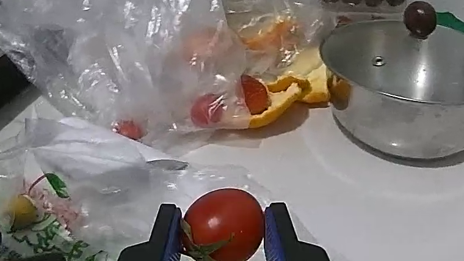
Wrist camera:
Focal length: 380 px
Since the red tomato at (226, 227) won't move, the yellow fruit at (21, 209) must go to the right in the image to meet it.
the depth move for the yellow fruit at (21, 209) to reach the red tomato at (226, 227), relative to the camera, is closer
